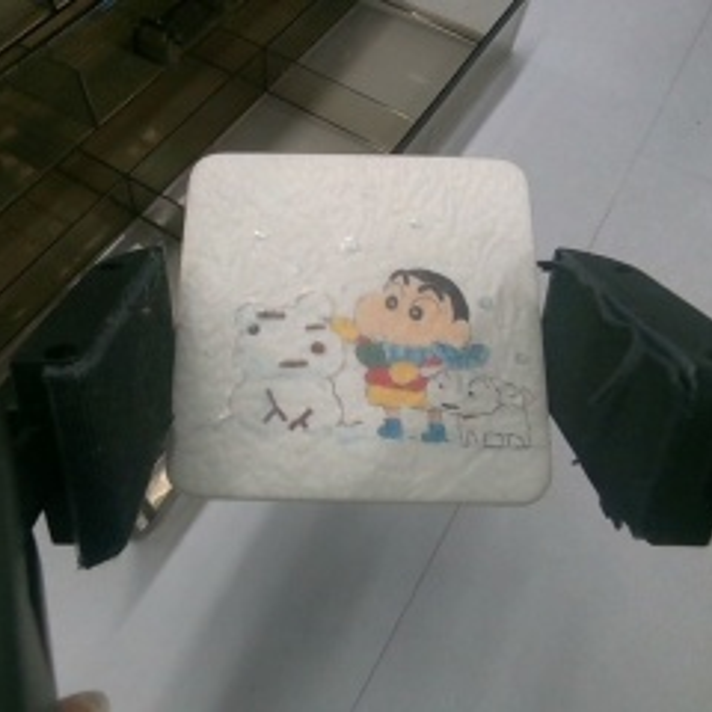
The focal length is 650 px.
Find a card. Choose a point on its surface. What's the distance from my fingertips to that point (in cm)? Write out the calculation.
Where the fingertips would meet: at (343, 328), depth ≈ 10.8 cm
Card: at (360, 378), depth ≈ 9.2 cm
Ahead = object depth - fingertip depth = 9.2 - 10.8 = -1.6 cm
Right of the fingertips ≈ 0.2 cm
Down from the fingertips ≈ 0.8 cm
Distance = √(ahead² + right² + down²) = √((-1.6)² + 0.2² + 0.8²) = 1.8 cm
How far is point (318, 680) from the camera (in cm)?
14.5
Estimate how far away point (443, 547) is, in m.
0.16
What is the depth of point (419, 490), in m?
0.09
